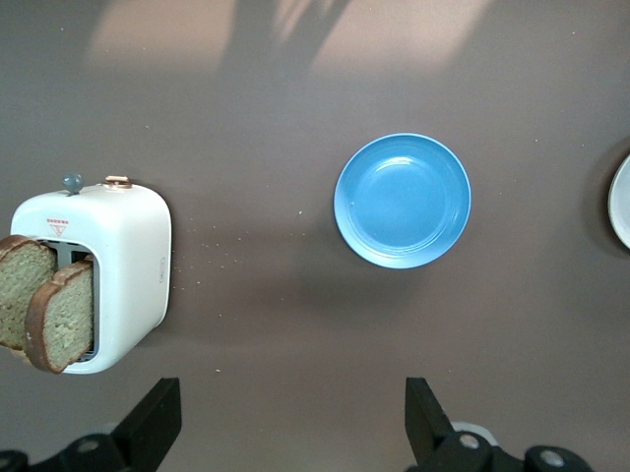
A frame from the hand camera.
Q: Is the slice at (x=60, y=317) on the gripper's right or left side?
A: left
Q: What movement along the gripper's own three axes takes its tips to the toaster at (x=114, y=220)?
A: left: 22.5 cm / up: 6.0 cm / forward: 27.9 cm
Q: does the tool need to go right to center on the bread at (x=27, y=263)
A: no
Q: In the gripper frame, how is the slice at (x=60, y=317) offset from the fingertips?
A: left: 26.2 cm / down: 3.9 cm / forward: 23.1 cm
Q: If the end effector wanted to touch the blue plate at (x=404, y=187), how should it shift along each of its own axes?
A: right: 13.7 cm / up: 10.5 cm / forward: 41.5 cm
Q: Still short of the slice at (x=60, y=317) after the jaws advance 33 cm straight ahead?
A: no
